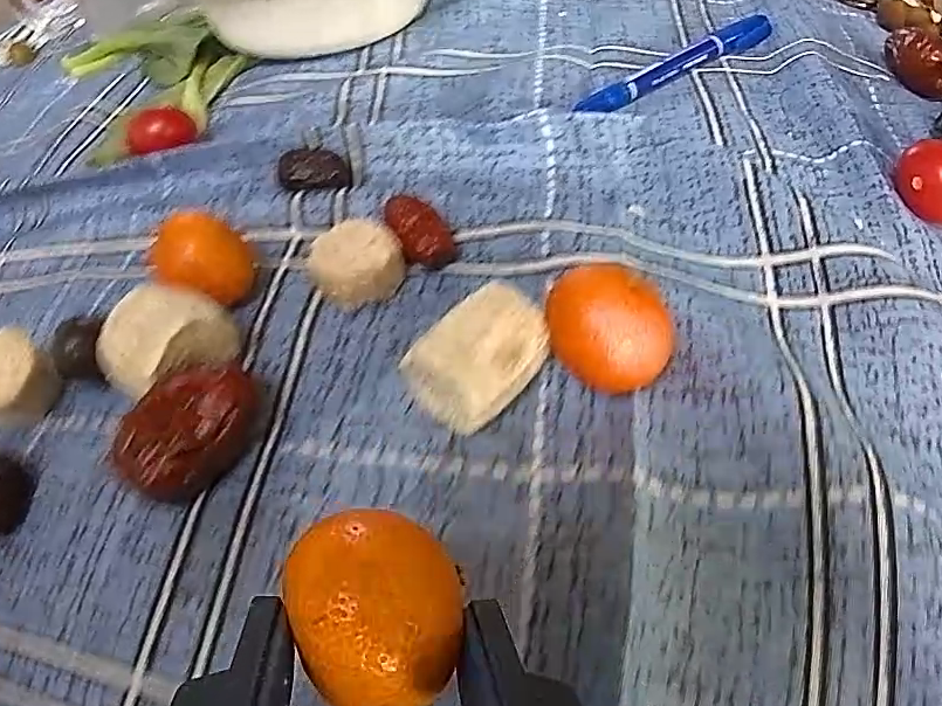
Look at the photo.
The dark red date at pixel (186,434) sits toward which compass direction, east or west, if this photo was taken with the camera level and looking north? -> West
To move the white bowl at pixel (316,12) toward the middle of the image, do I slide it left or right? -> Right
